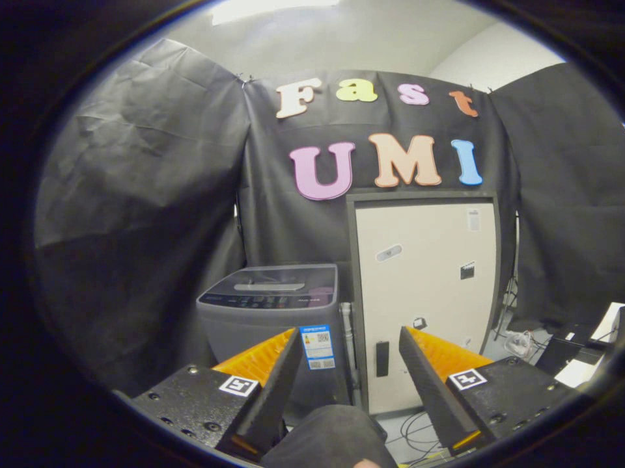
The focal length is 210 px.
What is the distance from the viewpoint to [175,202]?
1.816ft

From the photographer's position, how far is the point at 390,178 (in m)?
0.662

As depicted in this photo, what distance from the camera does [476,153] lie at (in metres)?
0.607

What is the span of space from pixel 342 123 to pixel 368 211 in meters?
0.567

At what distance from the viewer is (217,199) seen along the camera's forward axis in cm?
69.5

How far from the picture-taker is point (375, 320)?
0.308m

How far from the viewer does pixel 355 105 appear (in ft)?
2.239

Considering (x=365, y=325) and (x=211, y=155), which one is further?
(x=211, y=155)

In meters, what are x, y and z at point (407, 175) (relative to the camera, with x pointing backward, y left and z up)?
(-0.652, -0.315, 0.237)

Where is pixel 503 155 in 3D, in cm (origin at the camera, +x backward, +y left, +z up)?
(-55.0, -75.6, 39.9)

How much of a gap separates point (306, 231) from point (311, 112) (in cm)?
53.5

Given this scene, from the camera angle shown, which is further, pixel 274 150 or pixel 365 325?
pixel 274 150

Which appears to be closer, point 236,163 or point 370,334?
point 370,334

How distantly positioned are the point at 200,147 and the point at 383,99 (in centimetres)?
72.6

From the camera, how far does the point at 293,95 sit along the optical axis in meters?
0.719

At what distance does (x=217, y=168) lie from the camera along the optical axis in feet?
2.233

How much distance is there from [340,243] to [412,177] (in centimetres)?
36.3
